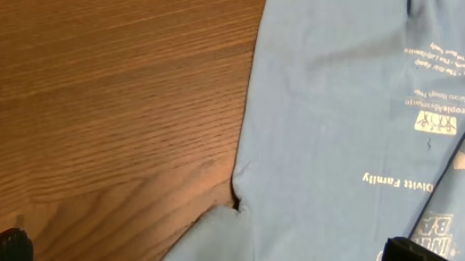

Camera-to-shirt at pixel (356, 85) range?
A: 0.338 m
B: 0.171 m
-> A: 0.338 m
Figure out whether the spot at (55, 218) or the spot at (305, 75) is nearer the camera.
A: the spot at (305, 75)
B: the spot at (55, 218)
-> B: the spot at (55, 218)
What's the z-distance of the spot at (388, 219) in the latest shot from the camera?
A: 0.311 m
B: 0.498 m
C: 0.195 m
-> A: 0.311 m
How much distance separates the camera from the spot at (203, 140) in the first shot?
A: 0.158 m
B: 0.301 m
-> B: 0.301 m
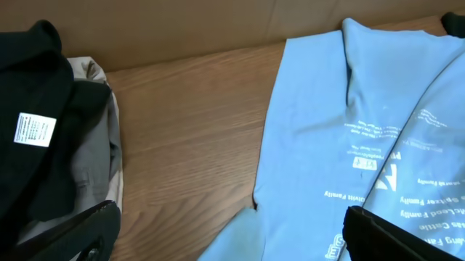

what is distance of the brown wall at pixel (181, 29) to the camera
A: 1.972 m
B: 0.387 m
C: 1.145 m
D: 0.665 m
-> B: 0.387 m
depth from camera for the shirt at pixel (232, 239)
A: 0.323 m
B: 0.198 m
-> A: 0.323 m
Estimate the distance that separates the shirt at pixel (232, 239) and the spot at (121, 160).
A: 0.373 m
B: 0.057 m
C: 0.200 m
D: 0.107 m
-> C: 0.200 m
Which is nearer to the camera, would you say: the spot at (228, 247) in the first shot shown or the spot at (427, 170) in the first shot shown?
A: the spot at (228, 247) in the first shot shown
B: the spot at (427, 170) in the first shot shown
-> A: the spot at (228, 247) in the first shot shown
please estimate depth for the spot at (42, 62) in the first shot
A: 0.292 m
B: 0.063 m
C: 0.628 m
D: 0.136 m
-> A: 0.292 m
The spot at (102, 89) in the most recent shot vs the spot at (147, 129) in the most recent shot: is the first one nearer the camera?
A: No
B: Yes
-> B: Yes
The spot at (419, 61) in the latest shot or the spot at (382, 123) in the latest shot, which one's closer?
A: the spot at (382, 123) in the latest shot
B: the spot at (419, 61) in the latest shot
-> A: the spot at (382, 123) in the latest shot
